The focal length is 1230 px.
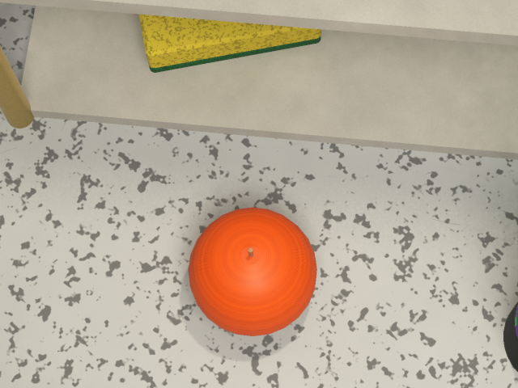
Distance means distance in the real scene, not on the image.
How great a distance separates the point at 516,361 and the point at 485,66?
19.0 centimetres

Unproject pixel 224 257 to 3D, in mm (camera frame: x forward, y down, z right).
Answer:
(683, 35, -19)

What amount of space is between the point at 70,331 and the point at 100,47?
185 mm

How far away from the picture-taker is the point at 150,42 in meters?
0.758

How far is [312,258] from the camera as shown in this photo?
0.702 metres

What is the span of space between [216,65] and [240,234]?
5.63 inches

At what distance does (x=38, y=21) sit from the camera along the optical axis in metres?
0.796

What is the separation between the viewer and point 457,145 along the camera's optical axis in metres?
0.761

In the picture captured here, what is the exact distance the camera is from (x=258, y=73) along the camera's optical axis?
780mm

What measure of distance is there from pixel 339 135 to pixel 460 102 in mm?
79

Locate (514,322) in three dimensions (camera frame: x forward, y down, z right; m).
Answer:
(0.697, 0.073, 0.145)

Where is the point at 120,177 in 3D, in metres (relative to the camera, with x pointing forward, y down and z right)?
(0.771, -0.010, -0.087)

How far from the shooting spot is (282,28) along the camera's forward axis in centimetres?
76.0

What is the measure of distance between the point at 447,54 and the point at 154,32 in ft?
0.612

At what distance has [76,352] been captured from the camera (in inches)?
28.96

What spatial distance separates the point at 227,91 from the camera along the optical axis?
776 mm

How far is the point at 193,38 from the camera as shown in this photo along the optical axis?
758mm

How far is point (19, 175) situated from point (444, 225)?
268mm
